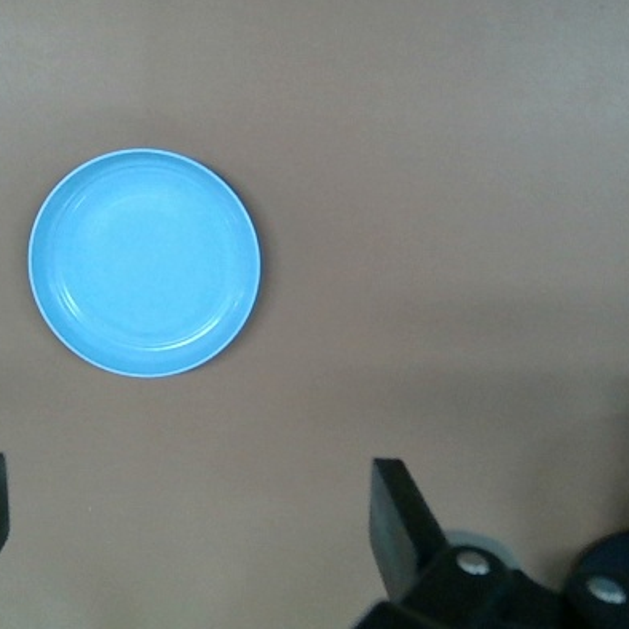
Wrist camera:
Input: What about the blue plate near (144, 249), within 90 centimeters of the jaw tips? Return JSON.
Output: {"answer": true}
